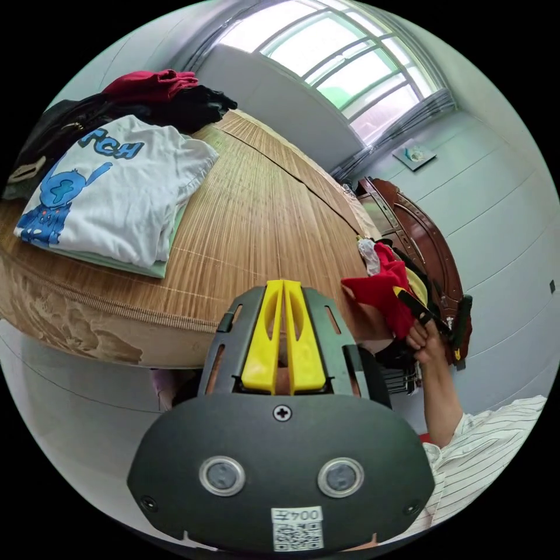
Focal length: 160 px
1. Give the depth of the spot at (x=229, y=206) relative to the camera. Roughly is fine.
32 centimetres
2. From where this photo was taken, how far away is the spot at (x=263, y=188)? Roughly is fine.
46 centimetres
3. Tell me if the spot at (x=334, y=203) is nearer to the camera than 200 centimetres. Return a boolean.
true
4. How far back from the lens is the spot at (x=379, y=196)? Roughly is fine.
160 centimetres
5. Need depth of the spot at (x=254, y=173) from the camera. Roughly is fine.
46 centimetres
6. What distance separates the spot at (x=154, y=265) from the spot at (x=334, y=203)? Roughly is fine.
106 centimetres
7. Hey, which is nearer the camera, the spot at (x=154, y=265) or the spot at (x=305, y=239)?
the spot at (x=154, y=265)
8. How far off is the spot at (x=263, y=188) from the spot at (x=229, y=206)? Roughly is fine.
19 centimetres
